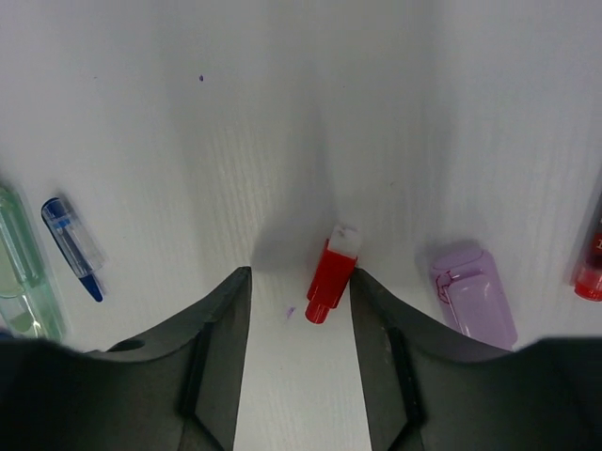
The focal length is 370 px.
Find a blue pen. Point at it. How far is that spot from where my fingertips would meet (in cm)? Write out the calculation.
Where the fingertips would meet: at (300, 277), depth ~ 14.9 cm
Blue pen: at (82, 256), depth ~ 16.1 cm
Forward = object depth - fingertip depth = 16.1 - 14.9 = 1.2 cm
Right of the fingertips ~ -9.6 cm
Down from the fingertips ~ -0.8 cm
Total distance = sqrt(forward**2 + right**2 + down**2) = sqrt(1.2**2 + (-9.6)**2 + (-0.8)**2) = 9.7 cm
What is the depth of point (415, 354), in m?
0.066
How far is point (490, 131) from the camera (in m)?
0.123
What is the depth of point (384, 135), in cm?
12.8
